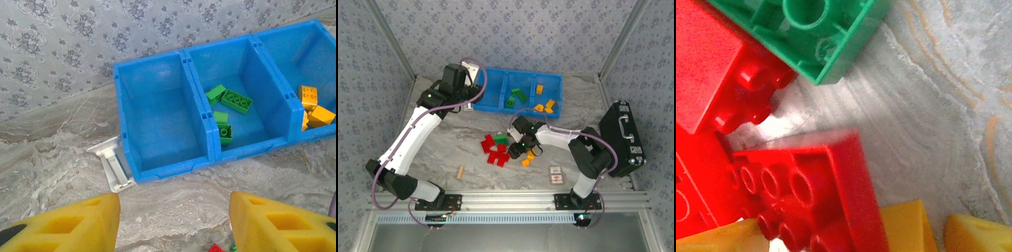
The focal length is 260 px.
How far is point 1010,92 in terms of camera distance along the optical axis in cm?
8.0

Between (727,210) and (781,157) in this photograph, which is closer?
(781,157)

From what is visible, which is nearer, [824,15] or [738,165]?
[824,15]

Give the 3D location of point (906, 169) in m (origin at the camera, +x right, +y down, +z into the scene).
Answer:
(0.022, 0.016, 0.093)

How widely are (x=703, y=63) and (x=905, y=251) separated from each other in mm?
72

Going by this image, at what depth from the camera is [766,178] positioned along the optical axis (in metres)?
0.076

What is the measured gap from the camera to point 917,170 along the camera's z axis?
9.2cm

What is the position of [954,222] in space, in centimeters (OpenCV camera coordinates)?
(3.6, 3.2, 8.4)

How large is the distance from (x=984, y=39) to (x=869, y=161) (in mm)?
55

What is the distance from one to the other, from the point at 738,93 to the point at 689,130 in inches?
0.68

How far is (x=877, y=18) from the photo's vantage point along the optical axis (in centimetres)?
7.9

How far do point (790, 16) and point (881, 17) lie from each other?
0.028 m

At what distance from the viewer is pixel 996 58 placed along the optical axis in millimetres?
80

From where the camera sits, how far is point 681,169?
92mm

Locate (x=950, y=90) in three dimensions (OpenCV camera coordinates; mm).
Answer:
(35, -12, 85)

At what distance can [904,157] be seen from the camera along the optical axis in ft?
0.304

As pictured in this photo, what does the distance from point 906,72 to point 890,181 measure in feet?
0.130

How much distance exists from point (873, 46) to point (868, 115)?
23mm

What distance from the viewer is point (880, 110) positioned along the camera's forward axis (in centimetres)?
9.2

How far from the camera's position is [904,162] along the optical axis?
93 millimetres

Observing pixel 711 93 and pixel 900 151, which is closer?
pixel 711 93
